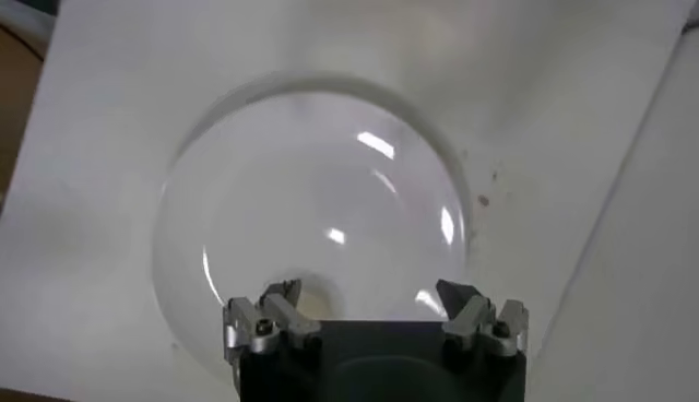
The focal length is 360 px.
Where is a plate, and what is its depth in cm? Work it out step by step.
Location: (311, 194)
Opposite edges: (153, 261), (454, 176)
Size in the image = sqrt((454 - 153)^2 + (261 - 176)^2) = 313 px
True size ≈ 32.6 cm
Distance from the camera = focal length * true size / size in the image = 360 * 32.6 / 313 = 37.5 cm
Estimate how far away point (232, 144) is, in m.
0.348
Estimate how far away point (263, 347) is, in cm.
13.8
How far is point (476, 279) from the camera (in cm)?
42.3
